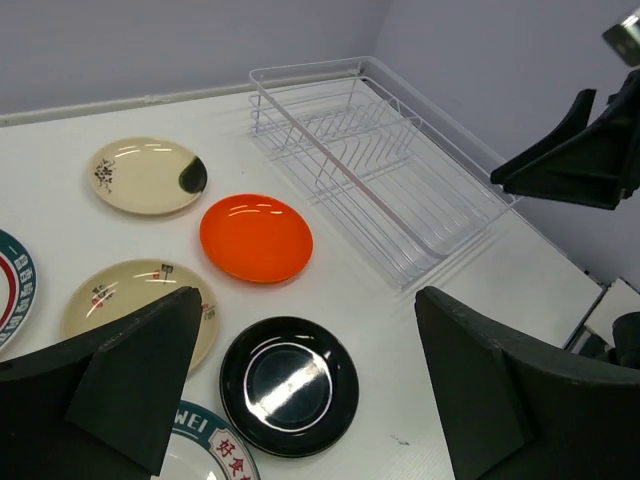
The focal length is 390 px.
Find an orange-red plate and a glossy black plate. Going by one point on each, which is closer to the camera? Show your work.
Orange-red plate: pixel (254, 235), depth ~ 52.9 cm
Glossy black plate: pixel (290, 390), depth ~ 41.4 cm
Compare the depths: 41.4 < 52.9
Closer: glossy black plate
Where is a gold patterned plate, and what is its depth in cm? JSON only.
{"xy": [145, 175], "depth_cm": 53.5}
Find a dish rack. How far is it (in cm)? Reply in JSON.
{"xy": [394, 172], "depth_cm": 73.2}
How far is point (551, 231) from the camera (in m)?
0.795
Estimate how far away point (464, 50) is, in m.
0.799
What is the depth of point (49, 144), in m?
0.521
